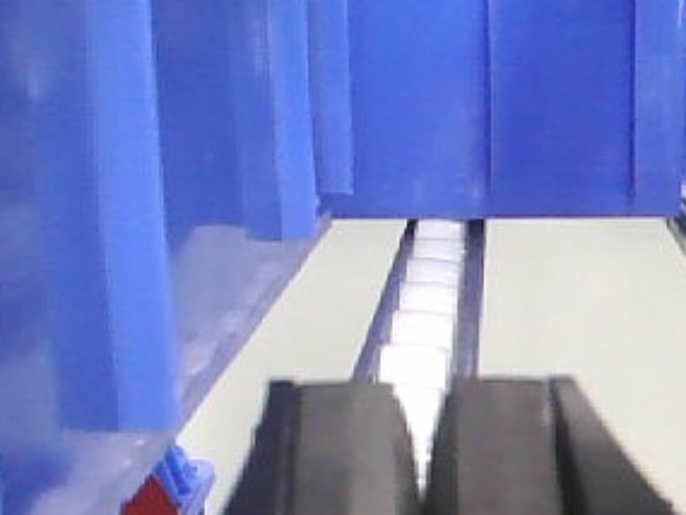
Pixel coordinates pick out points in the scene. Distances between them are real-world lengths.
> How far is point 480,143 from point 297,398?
0.456 metres.
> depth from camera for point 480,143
0.554 metres.
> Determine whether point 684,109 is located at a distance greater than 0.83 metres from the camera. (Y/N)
N.
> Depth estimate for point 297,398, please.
0.109 metres.
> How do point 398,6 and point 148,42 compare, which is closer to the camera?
Point 148,42.
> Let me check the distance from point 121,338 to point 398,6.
0.329 metres.
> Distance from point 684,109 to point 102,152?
0.373 metres.
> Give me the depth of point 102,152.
0.229 metres.
